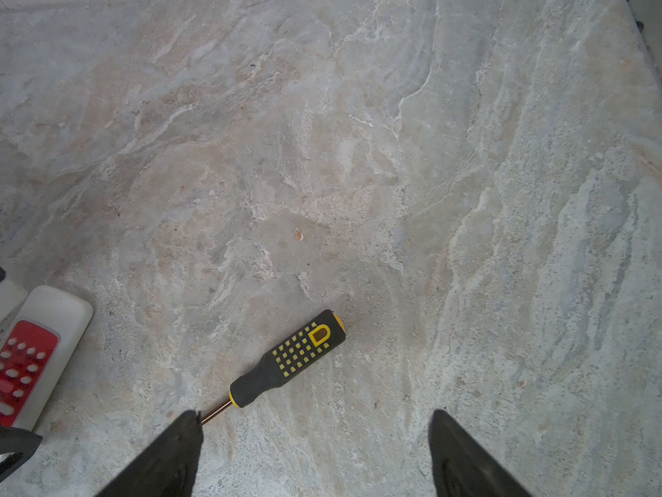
If a grasp were aimed at the exact centre of this view, on which side of the white remote would the gripper close, left or right? Answer in JSON. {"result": "right"}
Which border of the image, left or right, is nearer to the white remote? Answer in JSON. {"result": "left"}
